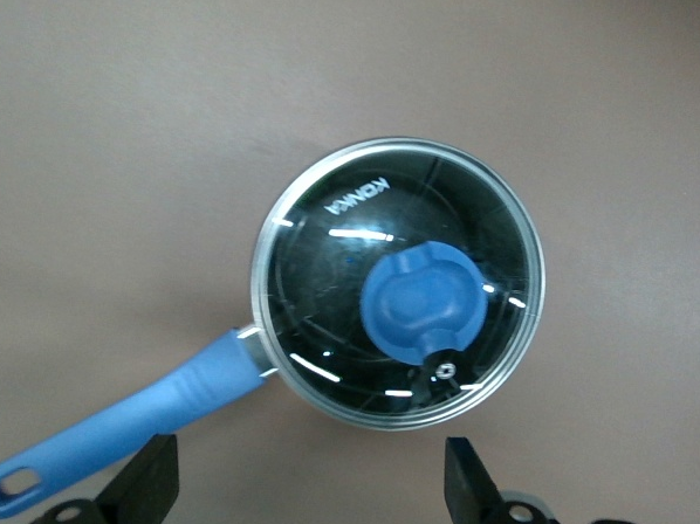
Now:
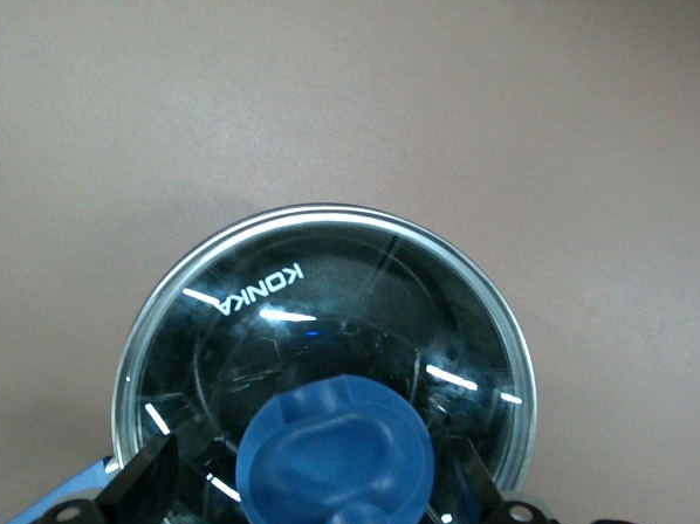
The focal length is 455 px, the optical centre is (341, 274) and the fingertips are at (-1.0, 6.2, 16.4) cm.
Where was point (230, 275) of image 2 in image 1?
[333, 187]
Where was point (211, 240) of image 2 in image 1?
[319, 160]
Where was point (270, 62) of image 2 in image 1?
[332, 30]
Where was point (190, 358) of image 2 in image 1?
[309, 246]
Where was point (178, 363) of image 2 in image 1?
[300, 250]
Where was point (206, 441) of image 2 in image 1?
[323, 300]
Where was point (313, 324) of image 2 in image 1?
[396, 221]
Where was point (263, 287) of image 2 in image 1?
[360, 194]
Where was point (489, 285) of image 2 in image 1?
[514, 198]
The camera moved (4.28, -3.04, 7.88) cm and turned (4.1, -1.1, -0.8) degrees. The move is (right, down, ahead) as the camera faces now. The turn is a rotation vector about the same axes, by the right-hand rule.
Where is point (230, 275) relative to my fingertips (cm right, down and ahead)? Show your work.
Match in image 1: (333, 187)
Lens distortion: small
Corrected for the turn = (333, 187) rotated by (-4.1, 1.1, 0.8) degrees = (343, 220)
Shift in x = 343 − 230 = 113 px
Pixels from centre = 343 − 341 = 2 px
Depth = (focal length × move right − pixels from centre × move ahead) ÷ shift = (455 × 4.28 − 2 × 7.88) ÷ 113 = (1947.4 − 15.76) ÷ 113 = 1931.64 ÷ 113 = 17.1 cm
Right of the camera = (x − centre x) × depth ÷ focal length = (230 − 341) × 17.1 ÷ 455 = -4.2 cm
Down from the camera = (y − centre y) × depth ÷ focal length = (275 − 274) × 17.1 ÷ 455 = 0.0 cm
From the fingertips = (right, down, depth) − fingertips = (-4.2, 0.0, 17.1) − (-1.0, 6.2, 16.4) = (-3.2, -6.2, 0.7) cm
Would the fingertips close on that exact spot? no
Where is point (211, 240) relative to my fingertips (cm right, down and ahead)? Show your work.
Match in image 1: (319, 160)
Lens distortion: small
Corrected for the turn = (319, 160) rotated by (-4.1, 1.1, 0.8) degrees = (329, 194)
Shift in x = 329 − 211 = 118 px
Pixels from centre = 329 − 341 = -12 px
Depth = (focal length × move right − pixels from centre × move ahead) ÷ shift = (455 × 4.28 − (-12) × 7.88) ÷ 118 = (1947.4 − (-94.56)) ÷ 118 = 2041.96 ÷ 118 = 17.3 cm
Right of the camera = (x − centre x) × depth ÷ focal length = (211 − 341) × 17.3 ÷ 455 = -4.9 cm
Down from the camera = (y − centre y) × depth ÷ focal length = (240 − 274) × 17.3 ÷ 455 = -1.3 cm
From the fingertips = (right, down, depth) − fingertips = (-4.9, -1.3, 17.3) − (-1.0, 6.2, 16.4) = (-3.9, -7.5, 0.9) cm
Would the fingertips close on that exact spot? no
